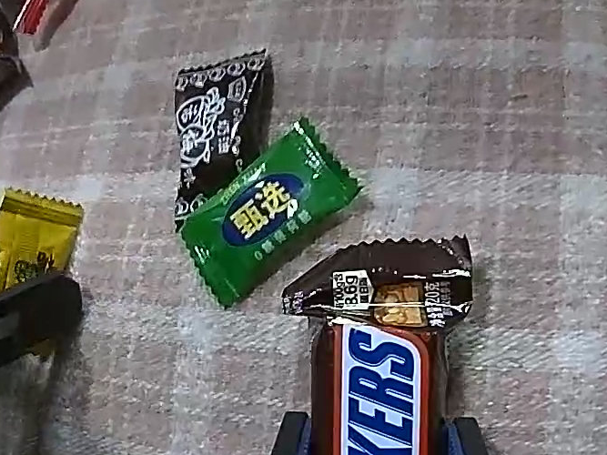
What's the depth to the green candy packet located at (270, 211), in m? Roughly 0.134 meters
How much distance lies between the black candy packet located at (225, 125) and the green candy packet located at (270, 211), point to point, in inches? Roughly 1.1 inches
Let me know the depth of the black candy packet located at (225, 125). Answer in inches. Roughly 5.5 inches
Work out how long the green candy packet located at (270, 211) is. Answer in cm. Roughly 4.6 centimeters
